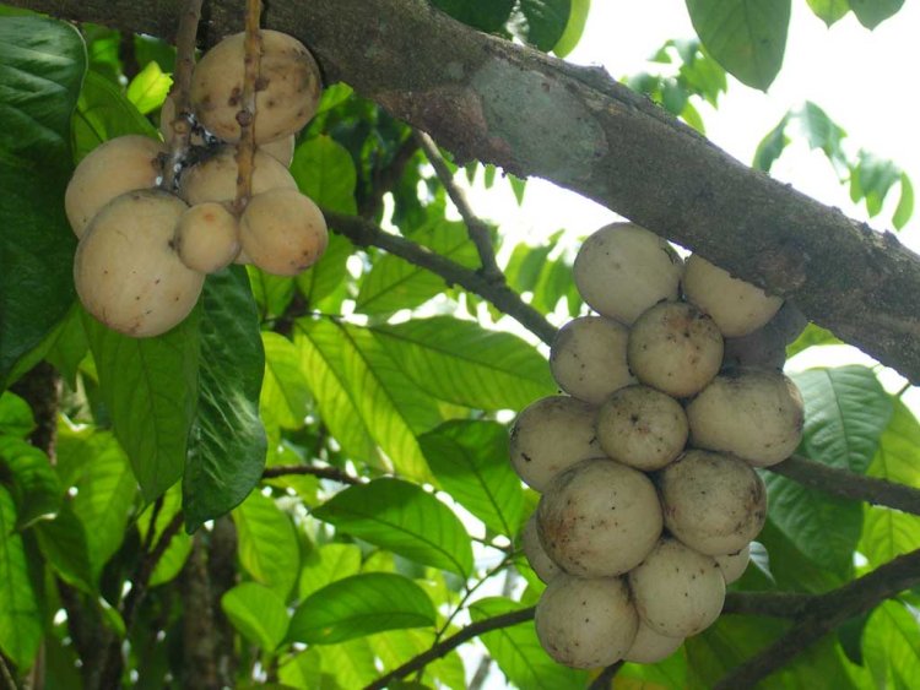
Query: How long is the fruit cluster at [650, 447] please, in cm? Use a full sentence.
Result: Taking its longest dimension, the fruit cluster at [650, 447] measures about 13.8 centimeters.
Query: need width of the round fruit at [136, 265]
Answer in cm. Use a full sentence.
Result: In reality, the round fruit at [136, 265] is 3.8 centimeters wide.
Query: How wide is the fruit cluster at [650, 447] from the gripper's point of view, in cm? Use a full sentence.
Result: The width of the fruit cluster at [650, 447] is 8.8 centimeters.
